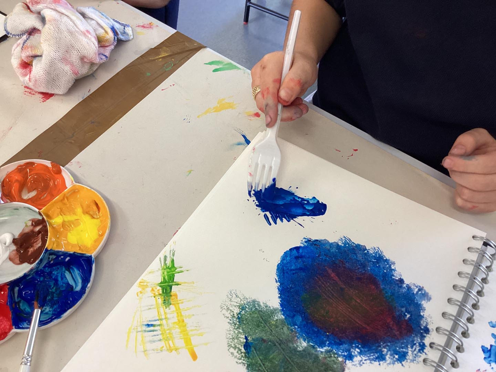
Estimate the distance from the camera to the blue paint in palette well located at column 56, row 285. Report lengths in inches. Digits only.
12.3
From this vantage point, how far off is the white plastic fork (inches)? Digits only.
14.2
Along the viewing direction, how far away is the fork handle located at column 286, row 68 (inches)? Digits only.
14.0
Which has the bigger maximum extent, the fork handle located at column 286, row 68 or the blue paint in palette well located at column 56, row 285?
fork handle
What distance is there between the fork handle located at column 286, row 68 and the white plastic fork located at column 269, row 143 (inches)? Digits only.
2.5
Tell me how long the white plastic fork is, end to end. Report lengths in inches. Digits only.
6.1
